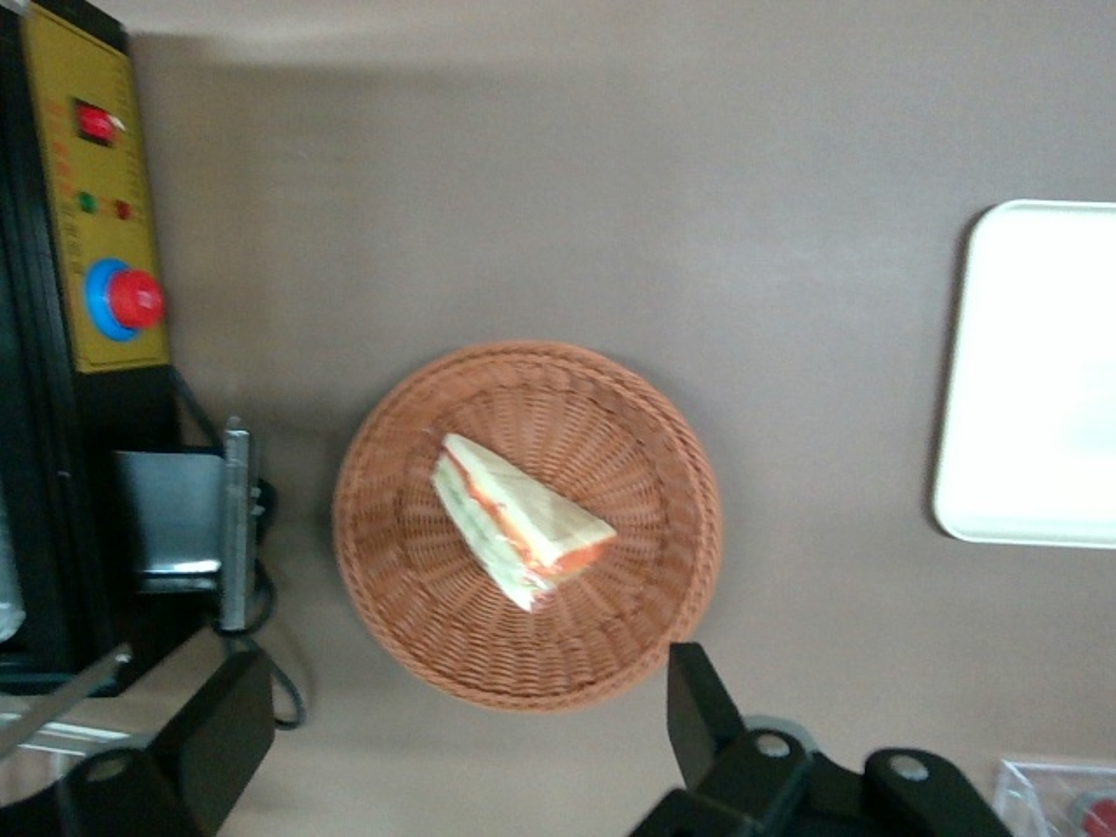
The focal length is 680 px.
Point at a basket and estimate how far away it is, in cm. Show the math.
Position in the image: (663, 574)
Edges: (333, 526), (721, 526)
Span in pixels = 721 - 333 = 388 px
True span ≈ 29.2 cm
Depth = focal length × true span / span in pixels = 680 × 29.2 / 388 = 51.2 cm
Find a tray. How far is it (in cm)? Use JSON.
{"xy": [1036, 384], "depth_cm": 52.9}
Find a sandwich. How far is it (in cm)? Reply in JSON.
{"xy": [518, 522], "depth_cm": 46.3}
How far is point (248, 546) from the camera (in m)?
0.497
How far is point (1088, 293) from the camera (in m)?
0.515
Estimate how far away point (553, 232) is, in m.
0.523
